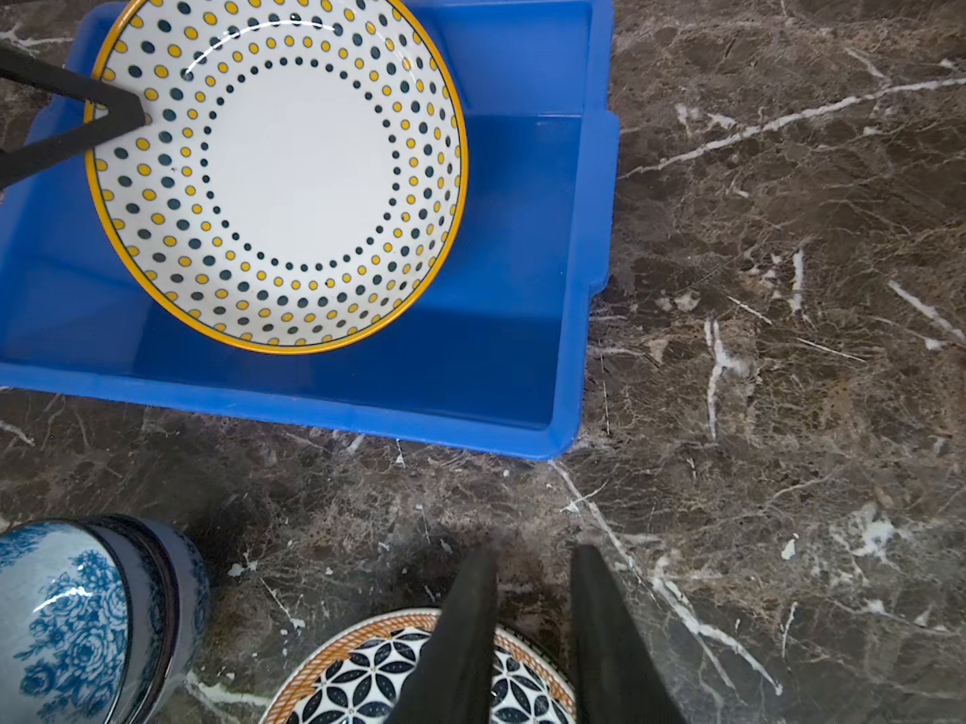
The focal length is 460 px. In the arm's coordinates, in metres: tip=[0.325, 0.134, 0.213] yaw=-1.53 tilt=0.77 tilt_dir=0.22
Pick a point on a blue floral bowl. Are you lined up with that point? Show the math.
Blue floral bowl: at (22, 640)
Spot straight below the gripper: (584, 493)
Error right in the picture ~ -0.314 m
Error up in the picture ~ -0.070 m
Picture right, in the arm's axes = (cos(yaw), sin(yaw)) = (cos(-1.53), sin(-1.53)) = (0.041, -0.999)
Picture up, in the arm's axes = (-sin(yaw), cos(yaw)) = (0.999, 0.041)
Move = error right * picture right + error up * picture up = -0.314 * (0.041, -0.999) + (-0.070) * (0.999, 0.041) = (-0.083, 0.311) m
New position = tip + move = (0.325, 0.134) + (-0.083, 0.311) = (0.242, 0.445) m
Length of the move = sqrt((-0.083)**2 + 0.311**2) = 0.322 m
Lined up (within 0.02 m)? 0.322 >= 0.02, so no
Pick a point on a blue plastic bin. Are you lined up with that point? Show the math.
Blue plastic bin: at (468, 375)
Spot straight below the gripper: (584, 493)
Error right in the picture ~ -0.075 m
Error up in the picture ~ 0.070 m
Picture right, in the arm's axes = (cos(yaw), sin(yaw)) = (cos(-1.53), sin(-1.53)) = (0.041, -0.999)
Picture up, in the arm's axes = (-sin(yaw), cos(yaw)) = (0.999, 0.041)
Move = error right * picture right + error up * picture up = -0.075 * (0.041, -0.999) + 0.070 * (0.999, 0.041) = (0.067, 0.078) m
New position = tip + move = (0.325, 0.134) + (0.067, 0.078) = (0.392, 0.212) m
Length of the move = sqrt(0.067**2 + 0.078**2) = 0.103 m
Lined up (within 0.02 m)? 0.103 >= 0.02, so no
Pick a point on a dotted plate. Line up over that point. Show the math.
Dotted plate: at (282, 197)
Spot straight below the gripper: (584, 493)
Error right in the picture ~ -0.173 m
Error up in the picture ~ 0.164 m
Picture right, in the arm's axes = (cos(yaw), sin(yaw)) = (cos(-1.53), sin(-1.53)) = (0.041, -0.999)
Picture up, in the arm's axes = (-sin(yaw), cos(yaw)) = (0.999, 0.041)
Move = error right * picture right + error up * picture up = -0.173 * (0.041, -0.999) + 0.164 * (0.999, 0.041) = (0.157, 0.180) m
New position = tip + move = (0.325, 0.134) + (0.157, 0.180) = (0.482, 0.314) m
Length of the move = sqrt(0.157**2 + 0.180**2) = 0.239 m
Lined up to begin with (within 0.02 m)? 0.239 >= 0.02, so no
